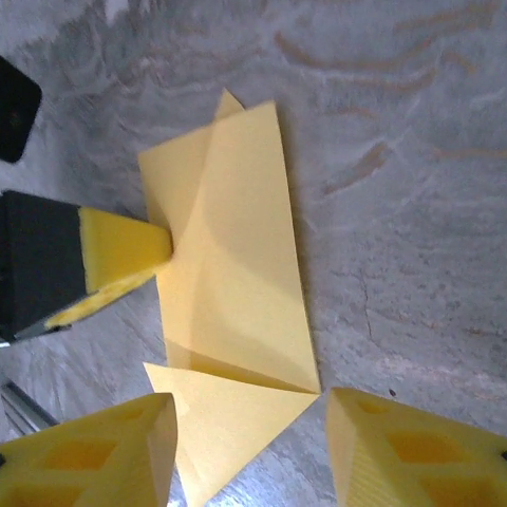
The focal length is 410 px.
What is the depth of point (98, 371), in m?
0.301
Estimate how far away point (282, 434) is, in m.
0.162
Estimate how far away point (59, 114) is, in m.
0.259
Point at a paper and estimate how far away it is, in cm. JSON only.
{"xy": [242, 377], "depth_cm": 17.0}
